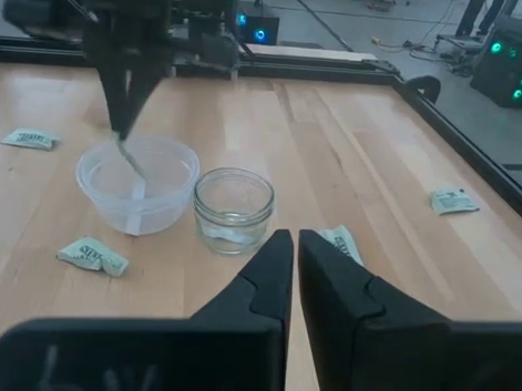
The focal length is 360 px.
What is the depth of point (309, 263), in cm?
8.5
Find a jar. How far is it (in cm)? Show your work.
Position in the image: (234, 195)
Opposite edges: (234, 168), (234, 253)
Apparent span = 253 - 168 = 85 px
Physical span ~ 7.8 cm
Depth = focal length * physical span / apparent span = 360 * 7.8 / 85 = 33.0 cm
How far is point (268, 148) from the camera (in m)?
0.470
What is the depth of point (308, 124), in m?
0.537
